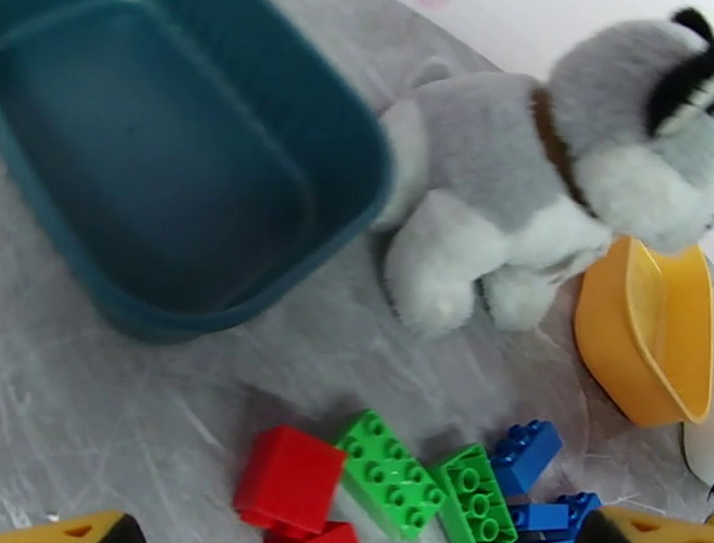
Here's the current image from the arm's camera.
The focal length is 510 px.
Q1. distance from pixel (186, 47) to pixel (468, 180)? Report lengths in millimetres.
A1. The distance of pixel (186, 47) from pixel (468, 180) is about 192 mm.

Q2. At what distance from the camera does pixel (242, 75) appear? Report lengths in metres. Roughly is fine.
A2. Looking through the camera, pixel (242, 75) is about 0.28 m away.

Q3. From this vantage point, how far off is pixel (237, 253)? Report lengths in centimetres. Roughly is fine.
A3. Pixel (237, 253) has a depth from the camera of 25 cm.

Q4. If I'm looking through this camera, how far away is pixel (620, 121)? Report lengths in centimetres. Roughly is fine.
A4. Pixel (620, 121) lies at roughly 18 cm from the camera.

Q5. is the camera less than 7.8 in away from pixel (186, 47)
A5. no

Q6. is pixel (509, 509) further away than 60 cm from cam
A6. no

